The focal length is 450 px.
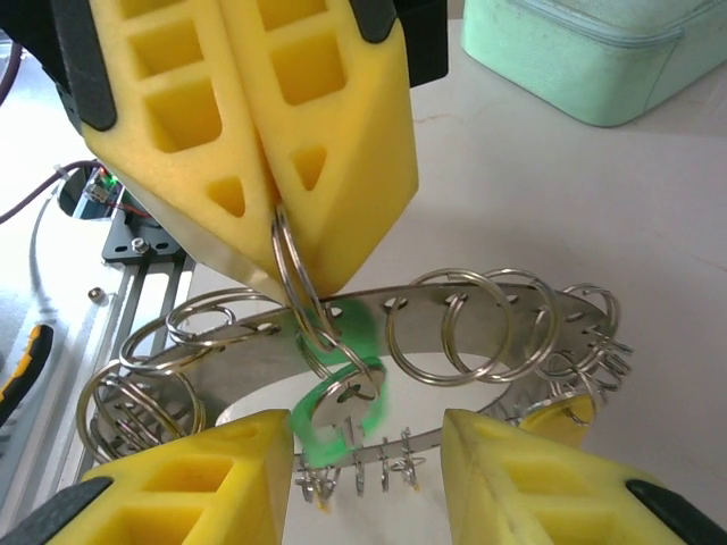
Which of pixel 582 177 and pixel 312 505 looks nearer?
pixel 312 505

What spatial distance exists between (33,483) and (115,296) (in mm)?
136

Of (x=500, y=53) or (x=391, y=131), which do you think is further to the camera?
(x=500, y=53)

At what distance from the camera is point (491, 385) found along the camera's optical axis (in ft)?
0.951

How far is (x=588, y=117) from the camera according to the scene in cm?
42.1

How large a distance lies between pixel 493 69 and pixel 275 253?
0.504 meters

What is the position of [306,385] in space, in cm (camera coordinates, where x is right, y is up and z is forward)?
(-3.7, -7.6, 30.0)

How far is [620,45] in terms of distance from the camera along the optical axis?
363 millimetres

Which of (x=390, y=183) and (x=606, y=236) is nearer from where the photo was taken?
(x=390, y=183)

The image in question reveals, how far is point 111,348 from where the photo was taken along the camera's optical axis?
326mm

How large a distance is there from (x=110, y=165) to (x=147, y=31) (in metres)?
0.022

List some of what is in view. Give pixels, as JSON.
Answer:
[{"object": "keyring", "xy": [415, 293]}, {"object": "green-headed key", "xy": [335, 392]}]

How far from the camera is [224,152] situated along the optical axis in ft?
0.209

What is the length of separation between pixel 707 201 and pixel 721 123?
112 mm

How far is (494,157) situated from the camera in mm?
413

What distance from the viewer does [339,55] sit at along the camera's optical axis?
67 millimetres

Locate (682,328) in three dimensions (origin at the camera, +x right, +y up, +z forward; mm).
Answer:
(220, -39, 304)

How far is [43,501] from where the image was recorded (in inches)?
10.56
